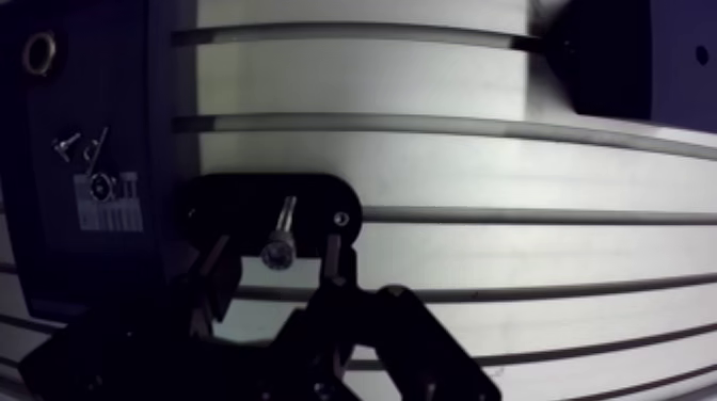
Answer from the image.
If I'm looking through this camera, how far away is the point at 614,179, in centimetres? Approximately 22.0 cm.
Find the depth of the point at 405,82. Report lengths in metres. 0.208 m, roughly.
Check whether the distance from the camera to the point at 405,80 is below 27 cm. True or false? True
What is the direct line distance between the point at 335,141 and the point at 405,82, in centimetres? 4.9 cm
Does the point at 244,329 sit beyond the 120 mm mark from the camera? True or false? True
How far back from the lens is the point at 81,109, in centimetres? The point at 81,109 sits about 20.4 cm away.
